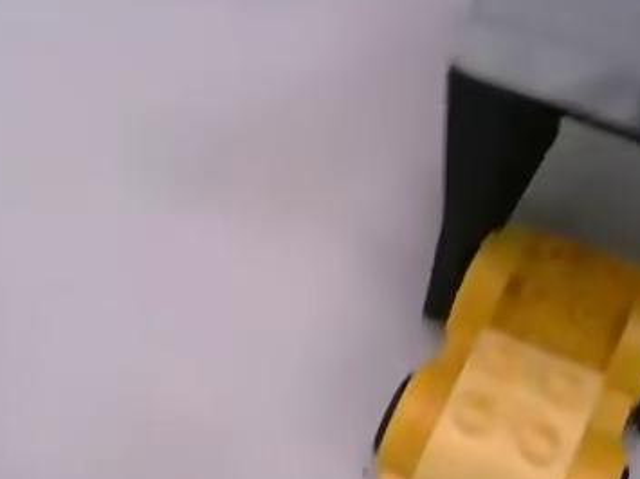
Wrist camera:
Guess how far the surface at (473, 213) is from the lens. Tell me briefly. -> 20.8 centimetres from the camera.
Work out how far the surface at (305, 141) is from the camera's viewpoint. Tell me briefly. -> About 28.5 centimetres from the camera.
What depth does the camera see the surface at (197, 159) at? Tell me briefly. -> Somewhere near 28.6 centimetres.
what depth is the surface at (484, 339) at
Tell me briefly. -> Estimated at 18.8 centimetres.
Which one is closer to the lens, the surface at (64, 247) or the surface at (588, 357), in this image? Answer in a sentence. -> The surface at (588, 357) is in front.
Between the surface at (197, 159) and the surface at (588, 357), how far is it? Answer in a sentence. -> It comes to 16.5 centimetres.
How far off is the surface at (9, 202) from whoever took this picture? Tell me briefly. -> Maybe 28.5 centimetres.
